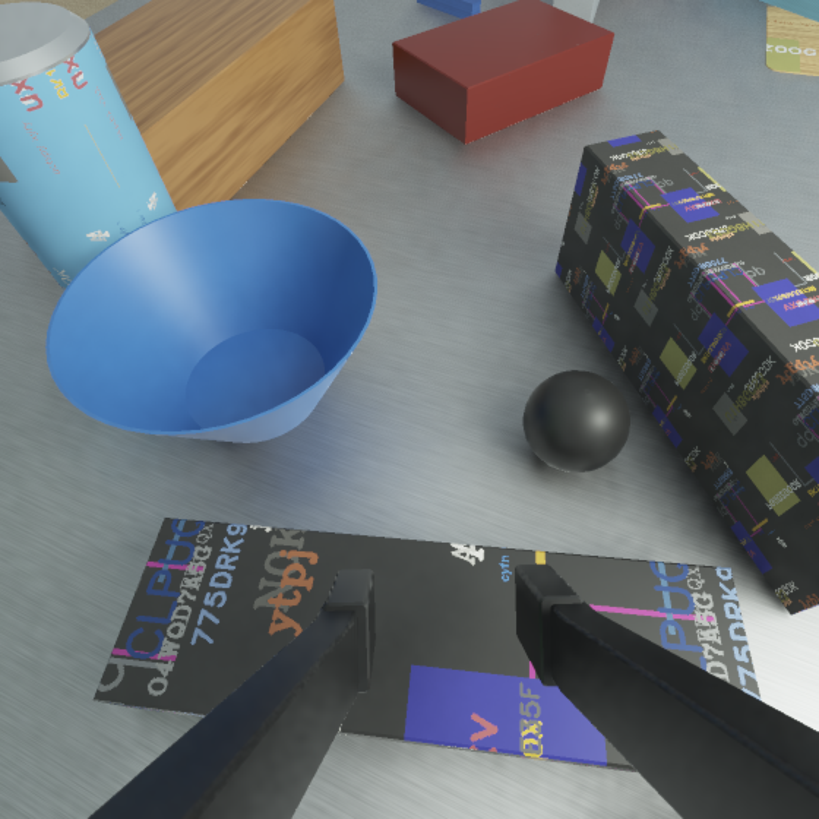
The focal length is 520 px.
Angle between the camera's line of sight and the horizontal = 56 deg
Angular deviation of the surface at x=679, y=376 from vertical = 0 deg
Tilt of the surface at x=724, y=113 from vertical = 90 deg
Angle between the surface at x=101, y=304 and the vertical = 28 deg
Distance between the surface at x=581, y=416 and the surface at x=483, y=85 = 10 in
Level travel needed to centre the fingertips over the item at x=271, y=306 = 6 in
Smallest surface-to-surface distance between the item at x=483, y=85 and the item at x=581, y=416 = 9 in
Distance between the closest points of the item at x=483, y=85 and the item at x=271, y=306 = 7 in
